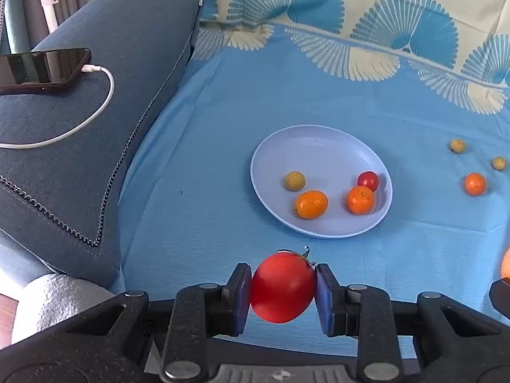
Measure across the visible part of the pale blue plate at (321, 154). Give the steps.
Actual size ≈ 19.7 cm
Edge pixels: (252, 157), (390, 206)
Size in pixels = √((390 - 252)² + (206 - 157)²) = 146 px
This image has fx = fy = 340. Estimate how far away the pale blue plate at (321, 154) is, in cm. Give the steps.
Depth = focal length × actual size / size in pixels = 340 × 19.7 / 146 = 45.9 cm
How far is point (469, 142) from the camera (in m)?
0.581
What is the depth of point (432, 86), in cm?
67.5
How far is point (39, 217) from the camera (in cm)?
24.7
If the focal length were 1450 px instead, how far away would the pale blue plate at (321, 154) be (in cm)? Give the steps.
Depth = focal length × actual size / size in pixels = 1450 × 19.7 / 146 = 195.7 cm
